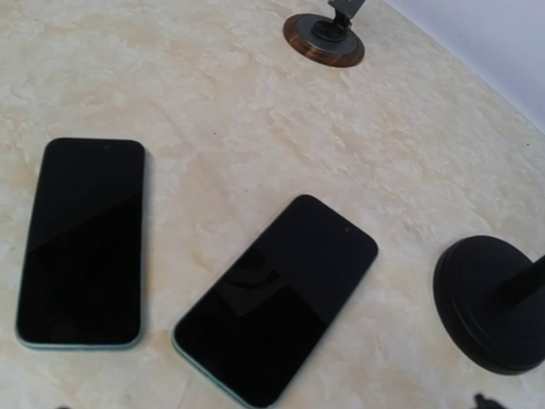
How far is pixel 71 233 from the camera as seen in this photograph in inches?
9.79

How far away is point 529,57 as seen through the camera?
1.620 ft

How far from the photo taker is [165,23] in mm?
410

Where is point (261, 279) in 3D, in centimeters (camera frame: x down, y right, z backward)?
(4.6, -0.4, -26.6)

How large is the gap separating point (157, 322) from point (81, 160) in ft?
0.40

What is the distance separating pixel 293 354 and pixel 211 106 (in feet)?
0.70

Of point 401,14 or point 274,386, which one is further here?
point 401,14

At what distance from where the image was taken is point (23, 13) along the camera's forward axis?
370 millimetres

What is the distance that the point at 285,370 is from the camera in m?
0.23

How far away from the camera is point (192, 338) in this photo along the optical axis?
23.4cm

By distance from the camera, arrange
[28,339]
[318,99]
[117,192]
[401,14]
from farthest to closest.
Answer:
1. [401,14]
2. [318,99]
3. [117,192]
4. [28,339]

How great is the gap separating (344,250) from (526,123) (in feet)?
1.17

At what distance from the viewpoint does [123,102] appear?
33.3 centimetres

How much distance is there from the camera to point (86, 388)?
209 mm

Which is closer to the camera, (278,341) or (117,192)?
(278,341)

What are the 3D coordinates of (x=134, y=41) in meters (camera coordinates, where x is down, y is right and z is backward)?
(-0.152, -0.124, -0.382)

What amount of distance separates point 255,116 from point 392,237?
149 mm

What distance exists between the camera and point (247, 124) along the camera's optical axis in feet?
1.16

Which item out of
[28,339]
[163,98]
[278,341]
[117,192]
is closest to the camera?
[28,339]

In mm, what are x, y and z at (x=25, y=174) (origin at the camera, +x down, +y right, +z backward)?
(-21, -166, -273)

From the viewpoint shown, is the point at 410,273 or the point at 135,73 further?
the point at 135,73

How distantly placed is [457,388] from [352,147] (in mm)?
209

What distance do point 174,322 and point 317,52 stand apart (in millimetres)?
312
